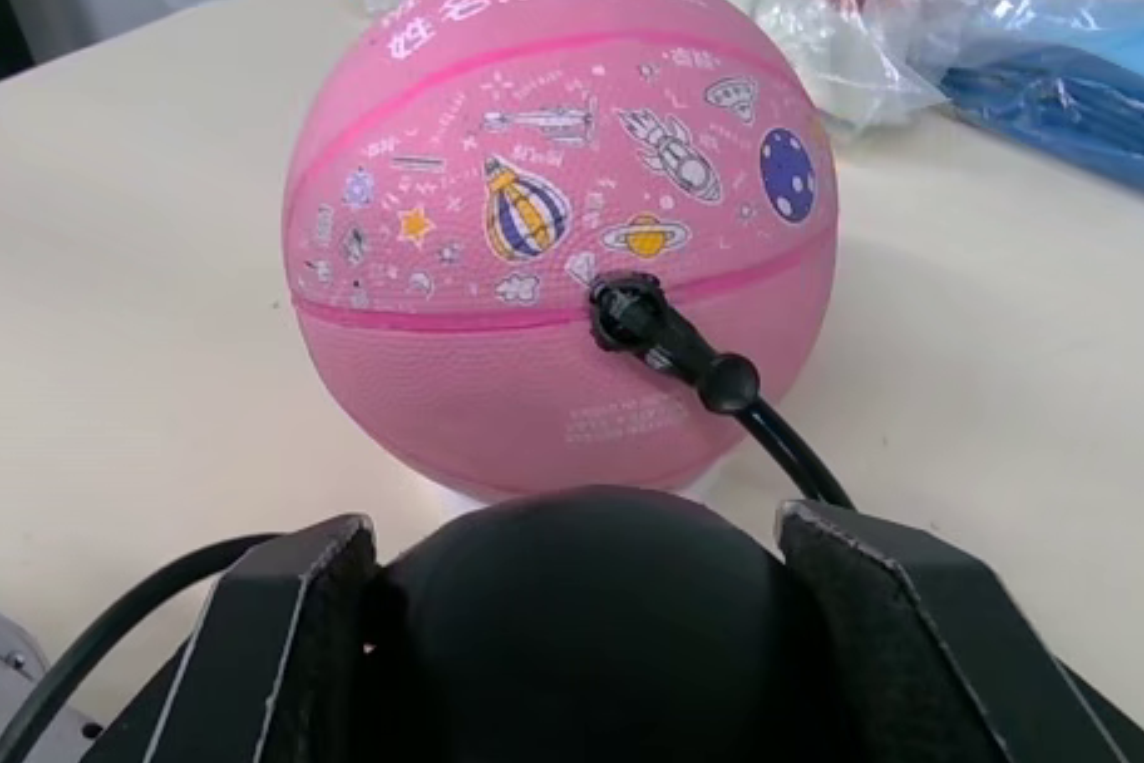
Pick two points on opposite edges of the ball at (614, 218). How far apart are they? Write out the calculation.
True size: about 16.9 cm
Endpoints: (284, 238), (837, 206)
Apparent size = sqrt((837 - 284)^2 + (238 - 206)^2) = 554 px
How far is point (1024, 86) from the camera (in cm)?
50.1
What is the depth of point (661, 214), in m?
0.26
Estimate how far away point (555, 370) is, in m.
0.27
